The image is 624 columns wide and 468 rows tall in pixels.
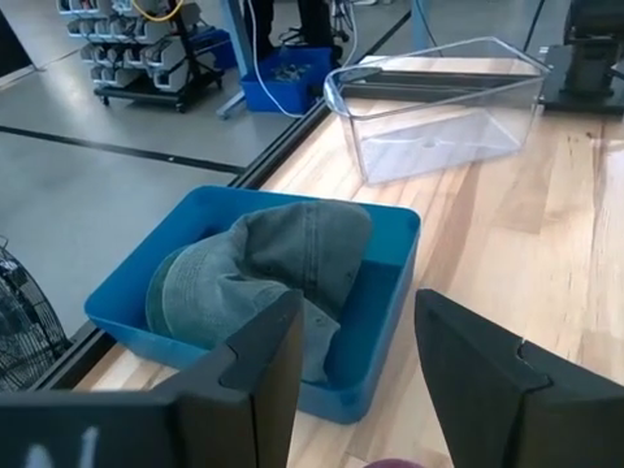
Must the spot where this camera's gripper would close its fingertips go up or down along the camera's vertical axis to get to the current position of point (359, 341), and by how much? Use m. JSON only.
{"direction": "down", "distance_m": 0.072}

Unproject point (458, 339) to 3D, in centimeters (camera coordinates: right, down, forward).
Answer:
(2.7, 2.0, 7.7)

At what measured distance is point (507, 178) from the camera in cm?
48.9

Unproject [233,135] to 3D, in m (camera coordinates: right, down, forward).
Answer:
(-0.466, -0.584, 2.527)

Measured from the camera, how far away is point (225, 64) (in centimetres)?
315.7

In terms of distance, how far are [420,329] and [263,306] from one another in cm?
21.3

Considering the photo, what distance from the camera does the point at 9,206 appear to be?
2313 mm

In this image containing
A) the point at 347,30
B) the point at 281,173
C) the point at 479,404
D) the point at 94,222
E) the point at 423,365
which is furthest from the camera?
the point at 347,30

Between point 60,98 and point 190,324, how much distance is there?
3860 millimetres

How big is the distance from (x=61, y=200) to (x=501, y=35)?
9.891 feet

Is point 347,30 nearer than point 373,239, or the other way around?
point 373,239

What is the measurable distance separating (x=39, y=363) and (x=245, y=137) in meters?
1.65

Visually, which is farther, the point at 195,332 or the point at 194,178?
the point at 194,178

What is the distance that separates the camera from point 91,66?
121.20 inches

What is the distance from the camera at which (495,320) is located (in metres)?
0.35

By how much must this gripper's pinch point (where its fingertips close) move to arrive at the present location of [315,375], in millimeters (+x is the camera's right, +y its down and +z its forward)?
(-11, 80, 189)

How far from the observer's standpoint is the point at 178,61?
2789 mm

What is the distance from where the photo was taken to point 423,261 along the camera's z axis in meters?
0.41

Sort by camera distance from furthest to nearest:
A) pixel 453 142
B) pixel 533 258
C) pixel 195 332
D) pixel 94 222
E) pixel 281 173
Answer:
1. pixel 94 222
2. pixel 281 173
3. pixel 453 142
4. pixel 533 258
5. pixel 195 332

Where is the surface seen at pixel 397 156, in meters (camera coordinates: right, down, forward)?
(0.103, -0.093, 0.506)

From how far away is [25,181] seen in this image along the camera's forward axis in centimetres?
249.2

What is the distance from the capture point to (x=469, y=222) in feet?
1.46

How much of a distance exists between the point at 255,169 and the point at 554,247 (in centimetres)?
37.4

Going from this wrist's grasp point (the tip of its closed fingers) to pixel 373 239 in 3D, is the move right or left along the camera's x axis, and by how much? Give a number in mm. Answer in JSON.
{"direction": "right", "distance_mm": 48}

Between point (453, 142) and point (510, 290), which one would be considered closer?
point (510, 290)

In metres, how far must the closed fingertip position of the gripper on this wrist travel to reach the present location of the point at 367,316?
0.28

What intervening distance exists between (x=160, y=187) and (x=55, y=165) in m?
0.87
